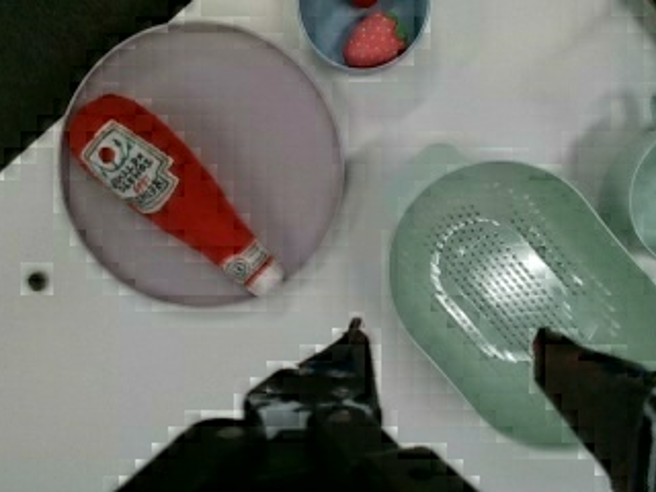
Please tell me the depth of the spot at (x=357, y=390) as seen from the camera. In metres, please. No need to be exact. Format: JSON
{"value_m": 0.12}

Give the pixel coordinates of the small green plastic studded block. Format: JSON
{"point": null}

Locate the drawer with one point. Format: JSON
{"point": null}

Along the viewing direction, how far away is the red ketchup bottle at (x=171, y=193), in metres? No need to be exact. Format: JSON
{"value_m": 0.51}

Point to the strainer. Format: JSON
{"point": [523, 298]}

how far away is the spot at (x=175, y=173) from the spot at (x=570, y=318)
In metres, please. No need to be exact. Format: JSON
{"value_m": 0.36}

